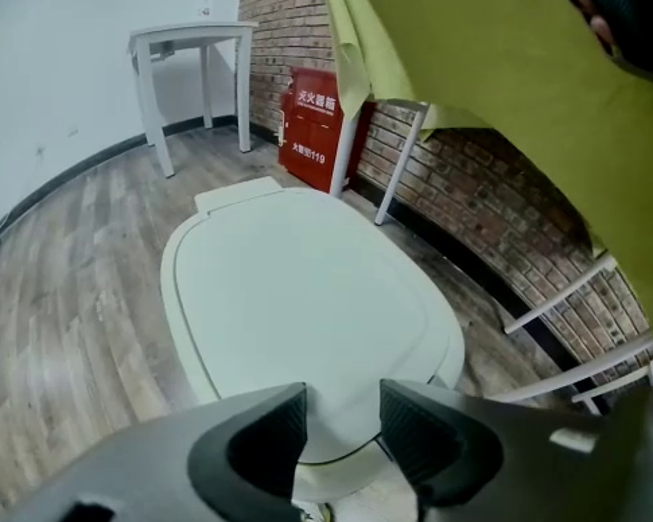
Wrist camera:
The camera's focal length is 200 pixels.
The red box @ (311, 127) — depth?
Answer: I'd estimate 84.6 cm.
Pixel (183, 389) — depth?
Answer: I'd estimate 37.9 cm.
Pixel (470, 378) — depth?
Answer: I'd estimate 51.0 cm.
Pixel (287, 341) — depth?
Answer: I'd estimate 12.8 cm.
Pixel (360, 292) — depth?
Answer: I'd estimate 15.2 cm.
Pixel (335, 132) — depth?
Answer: I'd estimate 77.5 cm.
